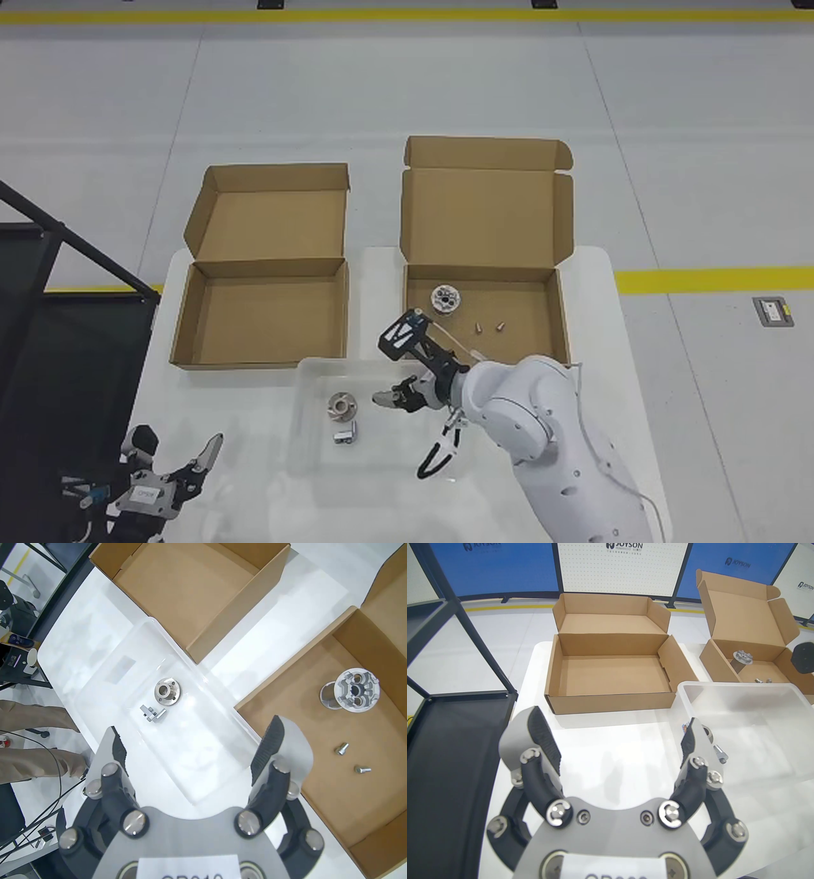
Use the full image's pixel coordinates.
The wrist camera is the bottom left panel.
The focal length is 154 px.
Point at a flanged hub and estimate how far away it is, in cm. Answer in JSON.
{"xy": [167, 691], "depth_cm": 29.2}
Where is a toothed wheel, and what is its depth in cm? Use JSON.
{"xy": [358, 690], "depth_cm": 18.2}
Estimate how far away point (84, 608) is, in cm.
37.4
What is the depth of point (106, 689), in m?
0.290
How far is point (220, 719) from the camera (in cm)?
28.7
